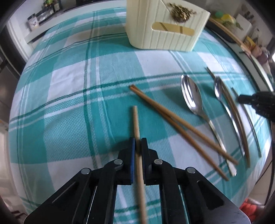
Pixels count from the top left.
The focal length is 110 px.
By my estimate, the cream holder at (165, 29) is 14.7 centimeters from the camera.
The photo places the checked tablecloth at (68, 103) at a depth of 13.7 centimeters.
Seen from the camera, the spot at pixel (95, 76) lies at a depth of 15.7 centimeters.
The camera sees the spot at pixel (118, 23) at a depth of 24.6 centimeters.
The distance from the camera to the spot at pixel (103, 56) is 17.6 centimeters.
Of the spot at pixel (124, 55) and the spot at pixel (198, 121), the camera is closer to the spot at pixel (198, 121).
